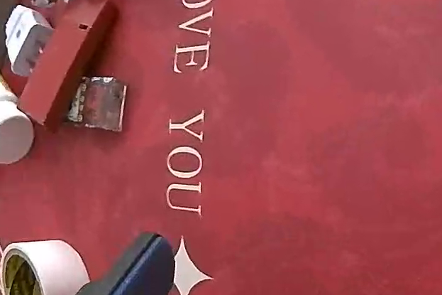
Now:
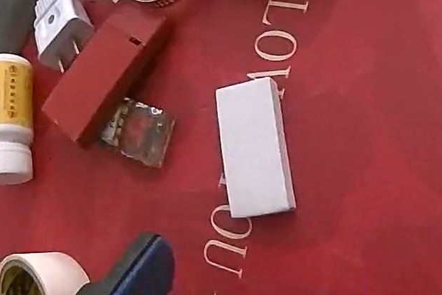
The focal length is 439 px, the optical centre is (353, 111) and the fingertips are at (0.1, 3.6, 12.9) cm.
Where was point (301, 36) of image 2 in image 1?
out of view
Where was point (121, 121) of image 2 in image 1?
[82, 98]
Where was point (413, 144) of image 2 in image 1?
[332, 45]
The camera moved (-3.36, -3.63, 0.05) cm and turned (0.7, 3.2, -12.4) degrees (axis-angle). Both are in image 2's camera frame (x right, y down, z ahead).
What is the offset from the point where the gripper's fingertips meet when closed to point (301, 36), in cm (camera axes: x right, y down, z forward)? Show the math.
Match in image 1: out of view, so can't triangulate
Depth ≈ 17.5 cm
Right of the camera = (x − centre x) × depth / focal length = (301 − 353) × 17.5 / 439 = -2.1 cm
Down from the camera = (y − centre y) × depth / focal length = (36 − 111) × 17.5 / 439 = -3.0 cm
Offset = (right, down, depth) − fingertips = (-2.1, -3.0, 17.5) − (0.1, 3.6, 12.9) = (-2.2, -6.6, 4.6) cm
Between the fingers? no
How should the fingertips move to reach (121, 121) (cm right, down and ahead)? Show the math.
Match in image 1: (82, 98)
Lens distortion: too large to triangulate
Depth ≈ 17.0 cm
Right of the camera ≈ -10.0 cm
Down from the camera ≈ 0.4 cm
Offset = (right, down, depth) − fingertips = (-10.0, 0.4, 17.0) − (0.1, 3.6, 12.9) = (-10.1, -3.2, 4.1) cm
Between the fingers? no
